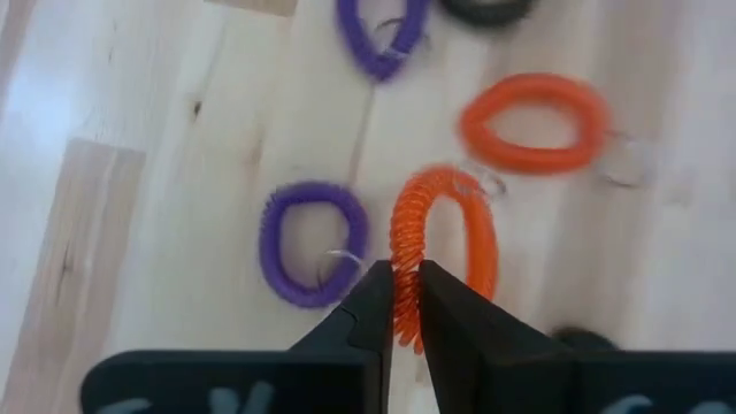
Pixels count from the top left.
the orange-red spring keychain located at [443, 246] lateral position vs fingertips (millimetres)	right: 21
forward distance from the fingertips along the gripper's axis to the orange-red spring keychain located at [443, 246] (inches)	2.0
